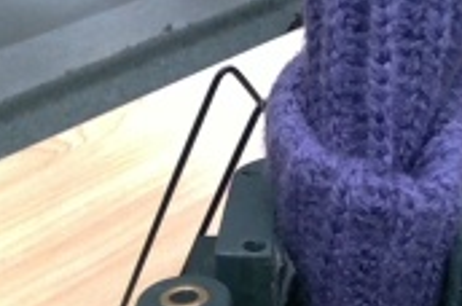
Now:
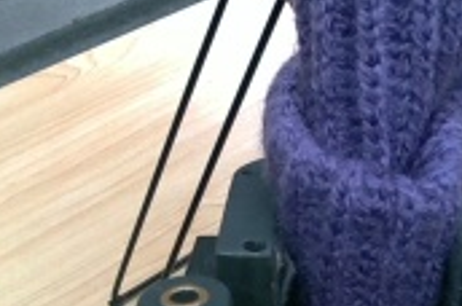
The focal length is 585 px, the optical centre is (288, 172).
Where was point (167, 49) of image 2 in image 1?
[156, 125]
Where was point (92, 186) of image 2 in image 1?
[79, 262]
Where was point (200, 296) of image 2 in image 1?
on the gripper
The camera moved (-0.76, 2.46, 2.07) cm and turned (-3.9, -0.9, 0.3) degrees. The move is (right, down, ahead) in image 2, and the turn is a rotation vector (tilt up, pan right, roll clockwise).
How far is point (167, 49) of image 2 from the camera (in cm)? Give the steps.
Match in image 1: (156, 125)
Lens distortion: small
Corrected for the turn = (156, 125) rotated by (3.9, 0.9, -0.3) degrees = (164, 86)
Shift in y = 86 - 49 = 37 px
Pixels from centre = 86 - 172 = -86 px
Depth = (focal length * move down - pixels from centre * move ahead) / shift = (585 * 2.46 - (-86) * 2.07) / 37 = (1439.1 - (-178.02)) / 37 = 1617.12 / 37 = 43.7 cm
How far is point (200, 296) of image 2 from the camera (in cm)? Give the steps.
Match in image 1: it moves with the camera, so can't triangulate
Depth by eye ≈ 7.1 cm
